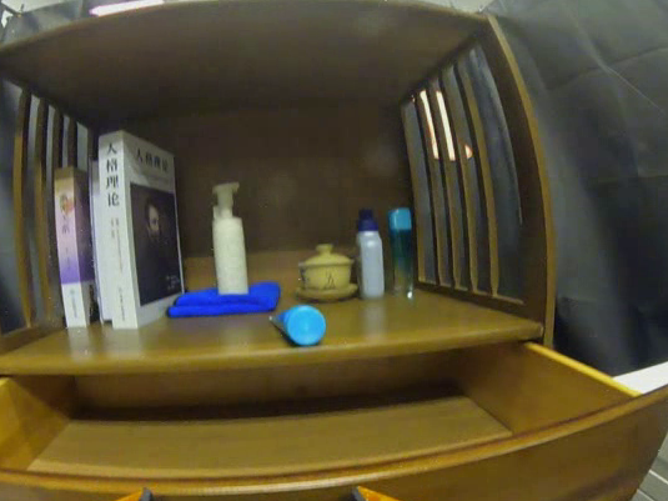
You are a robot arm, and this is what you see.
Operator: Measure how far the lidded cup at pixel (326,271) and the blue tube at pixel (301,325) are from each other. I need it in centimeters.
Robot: 22.9 cm.
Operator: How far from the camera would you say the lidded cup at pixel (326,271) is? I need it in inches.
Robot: 21.5 in.
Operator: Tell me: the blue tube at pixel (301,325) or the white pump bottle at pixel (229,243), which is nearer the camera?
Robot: The blue tube.
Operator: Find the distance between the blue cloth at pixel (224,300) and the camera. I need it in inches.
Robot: 19.5 in.
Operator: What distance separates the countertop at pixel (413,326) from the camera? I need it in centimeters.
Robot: 38.0 cm.
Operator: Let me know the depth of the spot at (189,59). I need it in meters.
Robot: 0.438 m.
